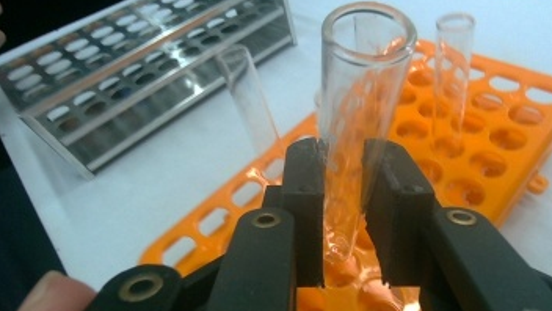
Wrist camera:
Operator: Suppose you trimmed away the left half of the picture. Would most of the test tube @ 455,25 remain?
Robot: Yes.
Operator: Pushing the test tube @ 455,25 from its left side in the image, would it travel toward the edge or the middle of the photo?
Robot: The edge.
